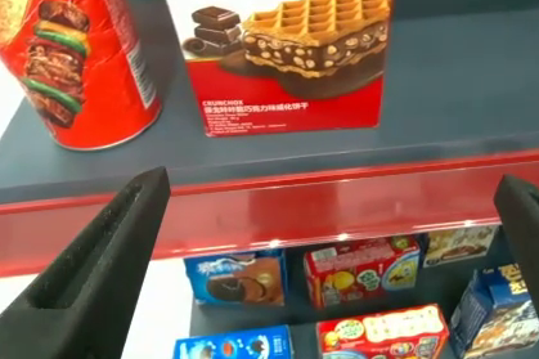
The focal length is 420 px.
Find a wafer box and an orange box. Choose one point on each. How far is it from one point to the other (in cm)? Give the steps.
Wafer box: at (282, 31), depth ≈ 18.0 cm
Orange box: at (380, 341), depth ≈ 46.4 cm
Offset in the image plane ≈ 24.2 cm
Depth offset = 46.4 - 18.0 = 28.4 cm
Total distance = √(offset in the image plane² + depth offset²) = √(24.2² + 28.4²) = 37.3 cm
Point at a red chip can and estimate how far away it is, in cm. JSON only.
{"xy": [50, 17], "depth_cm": 17.7}
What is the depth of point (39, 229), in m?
0.21
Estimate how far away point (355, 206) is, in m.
0.22
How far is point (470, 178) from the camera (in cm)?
21.5
